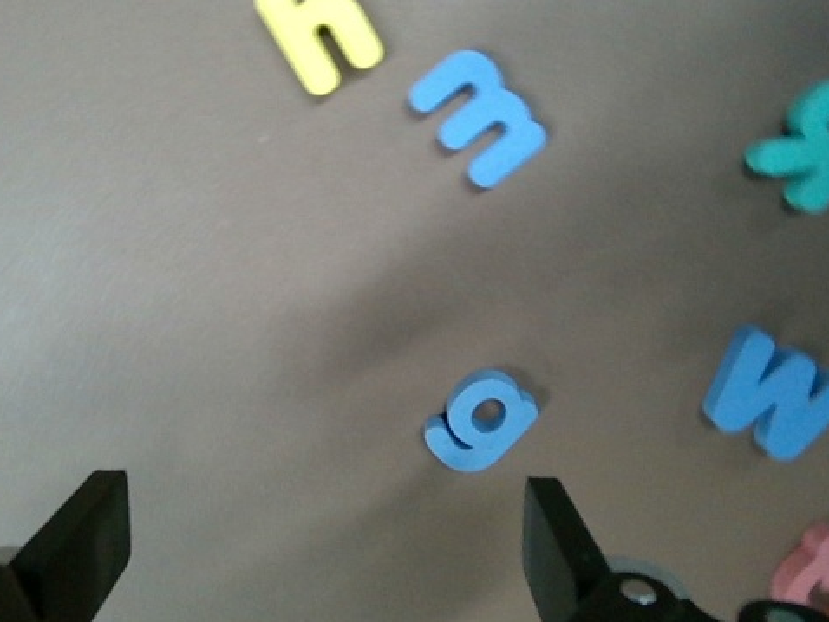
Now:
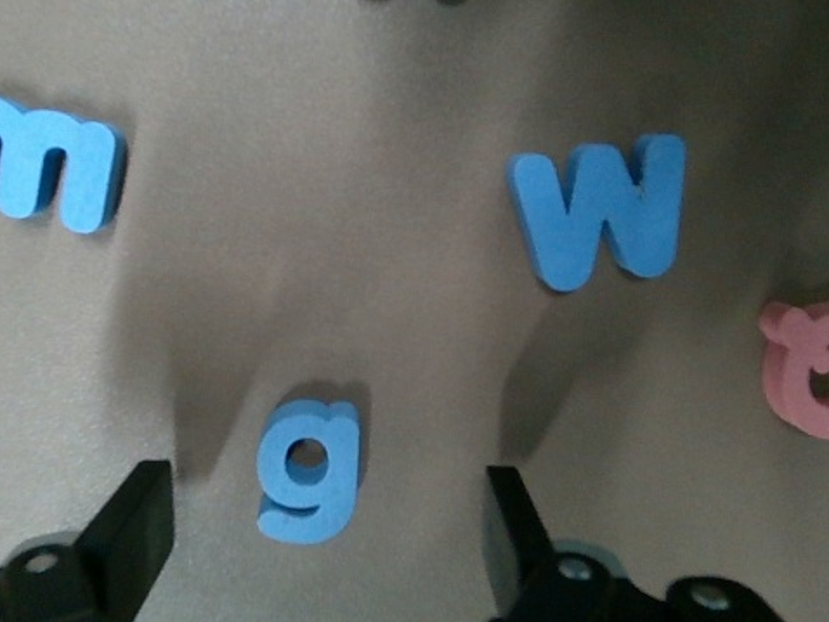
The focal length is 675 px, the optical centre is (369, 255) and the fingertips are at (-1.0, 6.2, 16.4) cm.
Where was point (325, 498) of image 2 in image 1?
[480, 445]
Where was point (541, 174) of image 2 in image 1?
[762, 347]
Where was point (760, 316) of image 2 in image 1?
[811, 526]
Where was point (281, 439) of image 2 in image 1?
[484, 391]
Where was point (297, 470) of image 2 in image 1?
[477, 417]
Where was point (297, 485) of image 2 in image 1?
[471, 426]
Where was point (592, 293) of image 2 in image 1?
[727, 440]
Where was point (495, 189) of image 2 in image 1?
[719, 332]
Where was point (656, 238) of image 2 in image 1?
[795, 438]
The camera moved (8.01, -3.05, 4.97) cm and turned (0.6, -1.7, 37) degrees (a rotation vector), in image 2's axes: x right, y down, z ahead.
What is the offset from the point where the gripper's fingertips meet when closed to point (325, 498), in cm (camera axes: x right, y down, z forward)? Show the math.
Match in image 1: (480, 445)
Lens distortion: small
Without the rotation = (480, 445) rotated by (-0.6, 1.7, -37) degrees = (595, 341)
Disparity in x = 595 - 325 = 270 px
Pixels from centre = 595 - 369 = 226 px
Depth = (focal length * move right - pixels from centre * move ahead) / disparity = (675 * 8.01 - 226 * 4.97) / 270 = (5406.75 - 1123.22) / 270 = 4283.53 / 270 = 15.9 cm
Right of the camera = (x - centre x) * depth / focal length = (325 - 369) * 15.9 / 675 = -1.0 cm
Down from the camera = (y - centre y) * depth / focal length = (498 - 255) * 15.9 / 675 = 5.7 cm
From the fingertips = (right, down, depth) - fingertips = (-1.0, 5.7, 15.9) - (-1.0, 6.2, 16.4) = (0.0, -0.5, -0.5) cm
Is that point where the fingertips would close? yes
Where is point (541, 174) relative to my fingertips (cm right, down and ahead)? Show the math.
Match in image 1: (762, 347)
Lens distortion: small
Without the rotation = (762, 347) rotated by (-0.6, 1.7, -37) degrees = (766, 89)
Disparity in x = 766 - 541 = 225 px
Pixels from centre = 766 - 369 = 397 px
Depth = (focal length * move right - pixels from centre * move ahead) / disparity = (675 * 8.01 - 397 * 4.97) / 225 = (5406.75 - 1973.09) / 225 = 3433.66 / 225 = 15.3 cm
Right of the camera = (x - centre x) * depth / focal length = (541 - 369) * 15.3 / 675 = 3.9 cm
Down from the camera = (y - centre y) * depth / focal length = (174 - 255) * 15.3 / 675 = -1.8 cm
From the fingertips = (right, down, depth) - fingertips = (3.9, -1.8, 15.3) - (-1.0, 6.2, 16.4) = (4.9, -8.0, -1.1) cm
Is that point where the fingertips would close? no
